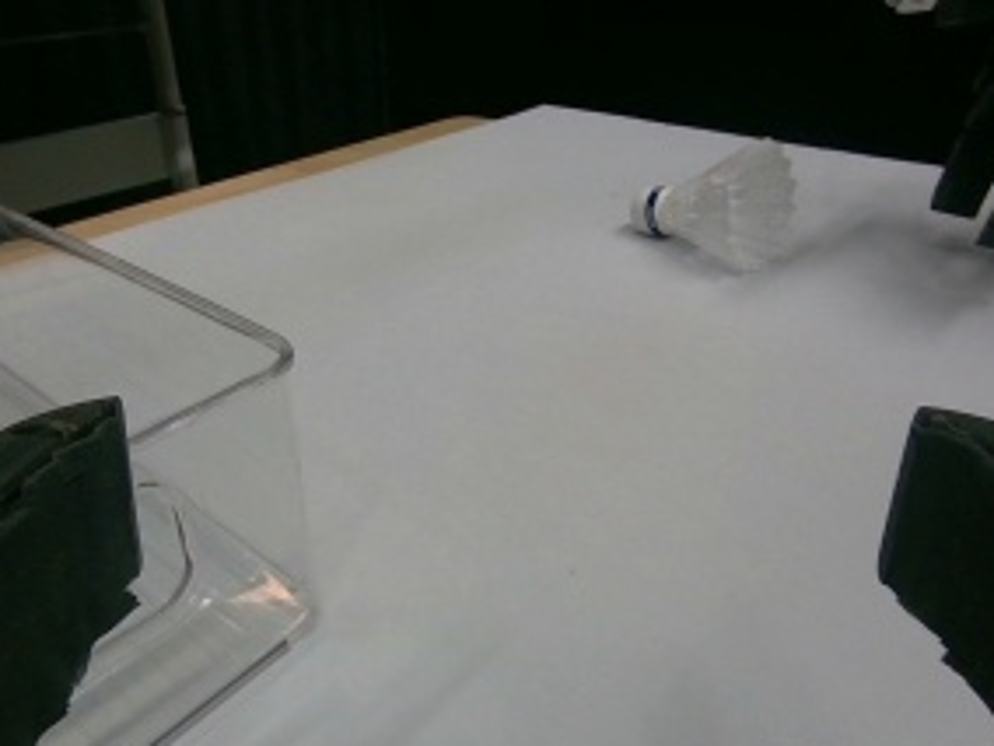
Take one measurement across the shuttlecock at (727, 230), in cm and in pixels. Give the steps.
Physical span ≈ 5.5 cm
Edges: (701, 171), (745, 270)
Apparent span = √((745 - 701)² + (270 - 171)²) = 108 px
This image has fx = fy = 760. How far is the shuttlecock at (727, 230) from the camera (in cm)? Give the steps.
Distance from the camera = focal length · physical span / apparent span = 760 · 5.5 / 108 = 38.7 cm
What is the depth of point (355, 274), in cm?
38.6
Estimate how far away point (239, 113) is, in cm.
156.3
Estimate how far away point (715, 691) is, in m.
0.179
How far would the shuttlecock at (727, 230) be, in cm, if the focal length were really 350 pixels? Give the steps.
Distance from the camera = focal length · physical span / apparent span = 350 · 5.5 / 108 = 17.8 cm
